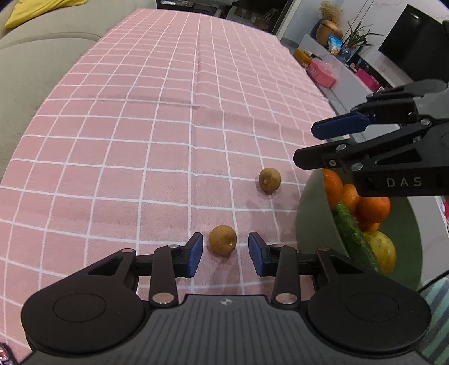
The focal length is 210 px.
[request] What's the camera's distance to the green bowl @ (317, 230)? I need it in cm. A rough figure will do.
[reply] Around 15 cm.
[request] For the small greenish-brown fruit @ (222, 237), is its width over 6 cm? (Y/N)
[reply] N
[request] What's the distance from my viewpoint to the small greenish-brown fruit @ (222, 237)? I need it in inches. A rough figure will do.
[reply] Depth: 7 in.
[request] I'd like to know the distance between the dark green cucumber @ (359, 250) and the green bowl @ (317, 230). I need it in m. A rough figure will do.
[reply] Looks like 0.06 m.
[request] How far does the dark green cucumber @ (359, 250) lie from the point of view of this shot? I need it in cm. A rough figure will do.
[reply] Depth: 16 cm.
